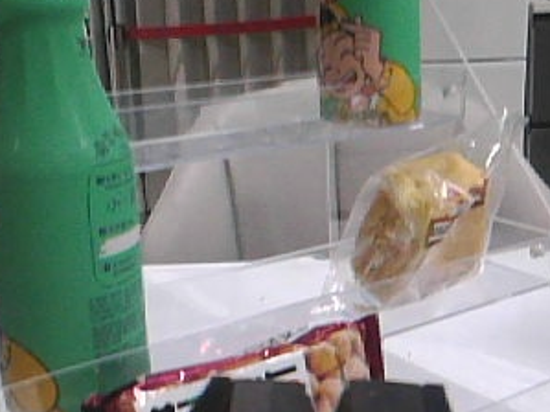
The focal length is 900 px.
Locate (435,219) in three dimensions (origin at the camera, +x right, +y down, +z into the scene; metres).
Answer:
(0.085, 0.007, 0.475)

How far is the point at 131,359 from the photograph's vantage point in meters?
0.39

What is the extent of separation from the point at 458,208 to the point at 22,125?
0.23m

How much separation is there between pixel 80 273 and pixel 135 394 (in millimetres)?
57

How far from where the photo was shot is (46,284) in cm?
37.6

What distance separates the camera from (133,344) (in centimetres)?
40.0

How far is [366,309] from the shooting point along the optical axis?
0.46m

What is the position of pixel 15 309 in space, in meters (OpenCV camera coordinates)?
(-0.108, 0.043, 0.382)

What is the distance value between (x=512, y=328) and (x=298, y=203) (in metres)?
0.43

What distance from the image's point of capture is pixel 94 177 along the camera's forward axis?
374 mm

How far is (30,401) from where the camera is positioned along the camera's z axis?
38.4 centimetres

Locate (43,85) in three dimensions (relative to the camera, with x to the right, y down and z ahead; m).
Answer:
(-0.092, -0.048, 0.371)

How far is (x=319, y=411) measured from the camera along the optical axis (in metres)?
0.39

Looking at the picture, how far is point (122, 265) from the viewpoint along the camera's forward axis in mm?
388

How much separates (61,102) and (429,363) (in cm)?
40.3

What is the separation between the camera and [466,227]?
1.614ft
